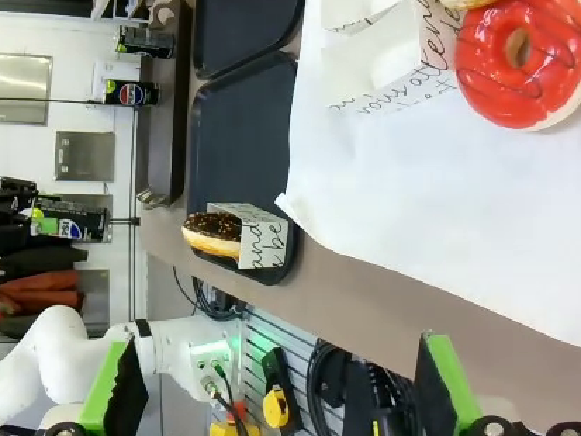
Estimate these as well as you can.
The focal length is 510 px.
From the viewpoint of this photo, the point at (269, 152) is 0.594 m away.
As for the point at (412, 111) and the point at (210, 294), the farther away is the point at (210, 294).
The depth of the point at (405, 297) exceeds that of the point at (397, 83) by 0.064 m.
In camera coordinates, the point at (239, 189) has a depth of 0.667 m.
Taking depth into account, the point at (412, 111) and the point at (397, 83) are 0.042 m apart.
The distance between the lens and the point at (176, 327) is 1.056 m.
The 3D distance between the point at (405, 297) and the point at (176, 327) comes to 0.758 m.
